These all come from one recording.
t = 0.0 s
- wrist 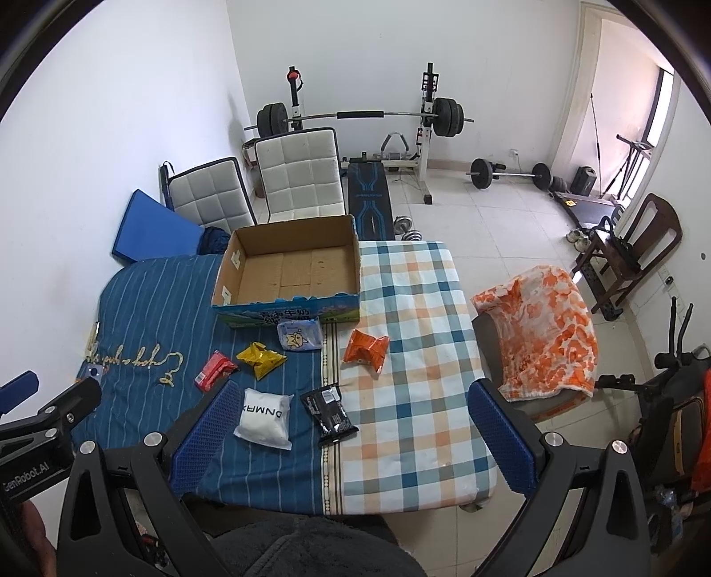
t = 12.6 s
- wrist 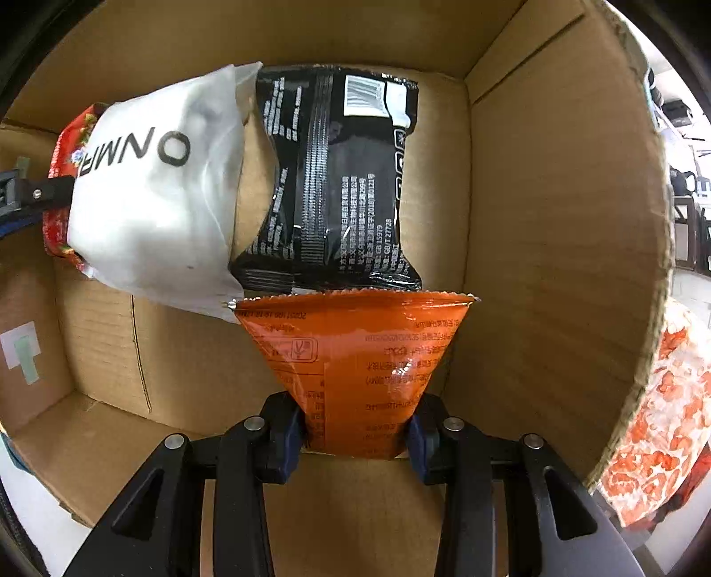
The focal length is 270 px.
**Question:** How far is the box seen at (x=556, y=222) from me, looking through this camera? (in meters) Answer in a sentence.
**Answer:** The box seen at (x=556, y=222) appears at a camera distance of 0.063 metres.

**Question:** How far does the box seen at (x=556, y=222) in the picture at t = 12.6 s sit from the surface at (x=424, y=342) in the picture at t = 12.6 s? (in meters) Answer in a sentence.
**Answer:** As the crow flies, the surface at (x=424, y=342) in the picture at t = 12.6 s to the box seen at (x=556, y=222) in the picture at t = 12.6 s is 0.055 metres.

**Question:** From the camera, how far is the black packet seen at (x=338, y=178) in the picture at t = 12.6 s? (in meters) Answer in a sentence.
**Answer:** The black packet seen at (x=338, y=178) in the picture at t = 12.6 s sits 0.089 metres from the camera.

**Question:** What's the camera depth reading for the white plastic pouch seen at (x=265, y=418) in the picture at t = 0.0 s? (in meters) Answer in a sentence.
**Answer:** The range from the camera to the white plastic pouch seen at (x=265, y=418) in the picture at t = 0.0 s is 0.487 metres.

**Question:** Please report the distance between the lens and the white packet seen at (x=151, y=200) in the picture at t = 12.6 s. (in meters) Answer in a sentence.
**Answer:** Along the camera's viewing axis, the white packet seen at (x=151, y=200) in the picture at t = 12.6 s is 0.068 metres out.

